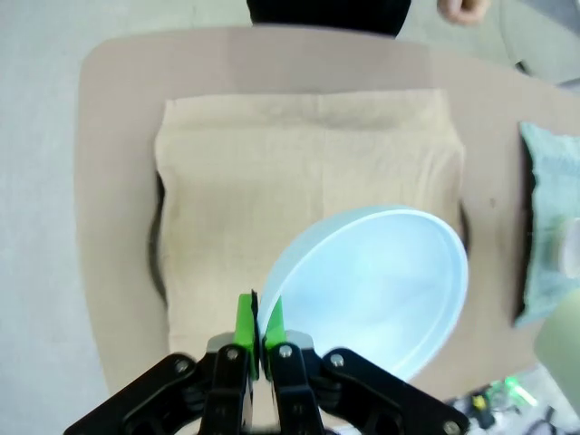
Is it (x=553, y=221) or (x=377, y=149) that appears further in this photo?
(x=553, y=221)

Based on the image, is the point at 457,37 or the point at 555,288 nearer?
the point at 555,288

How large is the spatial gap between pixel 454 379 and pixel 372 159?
0.409 metres

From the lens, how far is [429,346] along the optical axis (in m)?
0.171

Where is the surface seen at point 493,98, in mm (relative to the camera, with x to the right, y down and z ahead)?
(346, -207, 436)

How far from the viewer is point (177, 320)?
1.273ft

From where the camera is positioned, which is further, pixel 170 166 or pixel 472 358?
pixel 472 358

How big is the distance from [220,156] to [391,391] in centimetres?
34.0

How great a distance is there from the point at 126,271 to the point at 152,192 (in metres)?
0.108

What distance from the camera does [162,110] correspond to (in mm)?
374

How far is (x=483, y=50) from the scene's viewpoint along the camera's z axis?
1.364 m

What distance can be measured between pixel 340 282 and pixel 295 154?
26.1 cm

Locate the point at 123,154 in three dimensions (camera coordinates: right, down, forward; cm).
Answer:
(-19.9, -8.7, 37.3)

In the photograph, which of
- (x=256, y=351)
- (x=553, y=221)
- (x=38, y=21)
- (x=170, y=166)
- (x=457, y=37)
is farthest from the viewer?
(x=457, y=37)

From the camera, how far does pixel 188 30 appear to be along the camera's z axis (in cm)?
36.7

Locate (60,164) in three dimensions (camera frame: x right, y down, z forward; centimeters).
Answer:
(-85.4, -22.9, 104.8)

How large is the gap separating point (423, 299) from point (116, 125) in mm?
388

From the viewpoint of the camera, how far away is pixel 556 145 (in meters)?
0.441

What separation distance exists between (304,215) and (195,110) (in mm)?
189

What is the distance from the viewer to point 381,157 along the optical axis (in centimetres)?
40.5

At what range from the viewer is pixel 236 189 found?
15.45 inches

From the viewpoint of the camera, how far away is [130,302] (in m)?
0.393

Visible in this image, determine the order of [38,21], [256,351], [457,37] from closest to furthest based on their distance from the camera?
1. [256,351]
2. [38,21]
3. [457,37]
